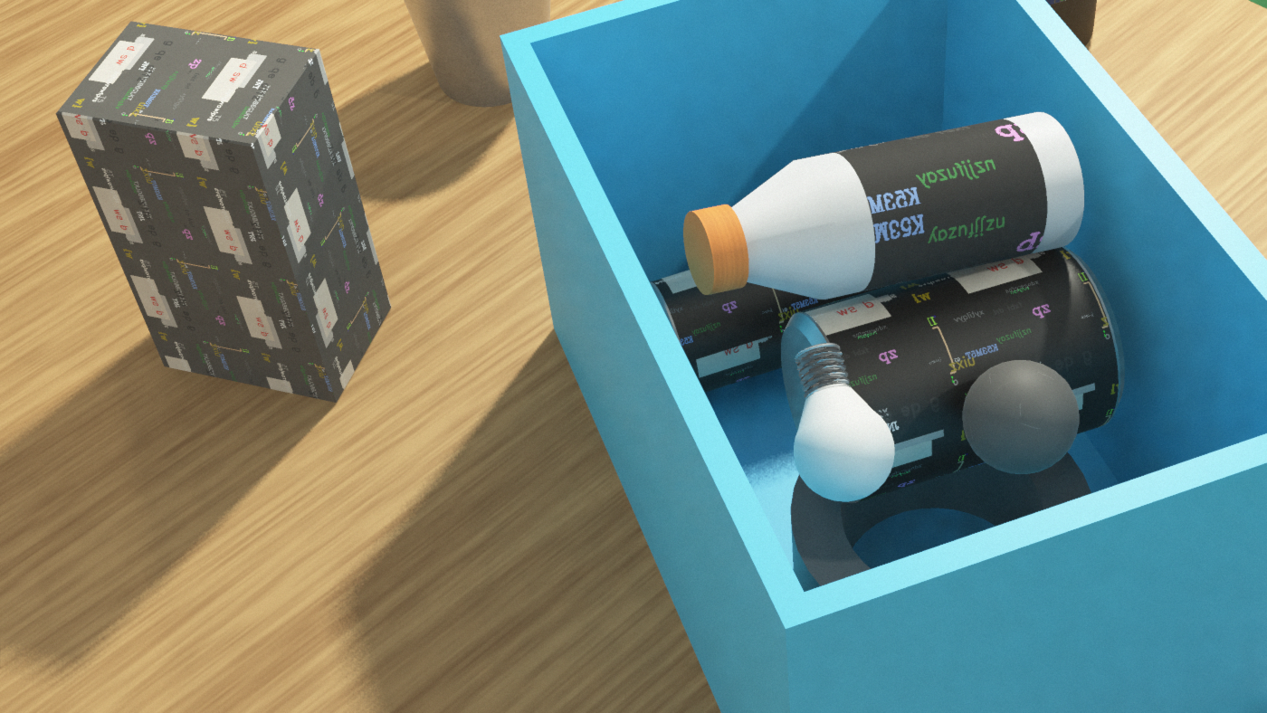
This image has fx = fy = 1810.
What's the camera depth reading for the bottle at <895, 212>? Use centimeters.
=> 62.6
Quick one: depth of the can at <957, 340>? Use centimeters.
=> 64.6
Which of point <767, 9> and the bulb at <838, 431> is the camera farther from?
=> point <767, 9>
